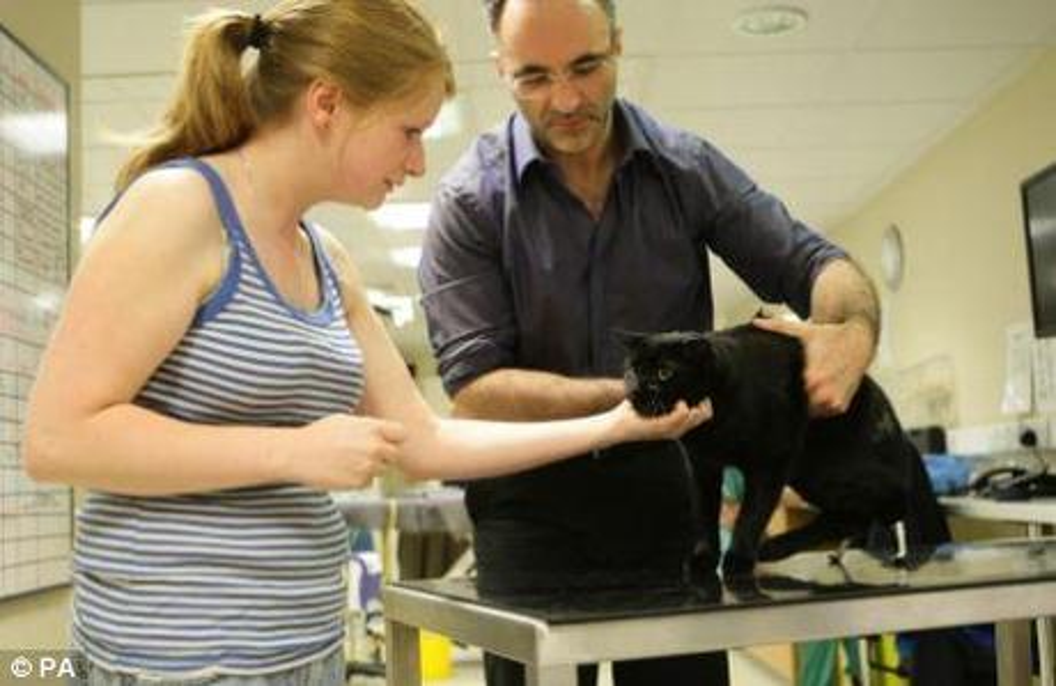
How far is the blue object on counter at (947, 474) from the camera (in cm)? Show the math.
Edges: (924, 465), (973, 465)
Actual span ~ 15.2 cm
Apparent span = 973 - 924 = 49 px
Focal length ~ 1110 px
Distance = focal length * actual span / apparent span = 1110 * 15.2 / 49 = 344.3 cm
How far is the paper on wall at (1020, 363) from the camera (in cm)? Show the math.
Edges: (1019, 323), (1016, 416)
Actual span ~ 34.4 cm
Apparent span = sqrt((1019 - 1016)**2 + (416 - 323)**2) = 93 px
Distance = focal length * actual span / apparent span = 1110 * 34.4 / 93 = 410.6 cm
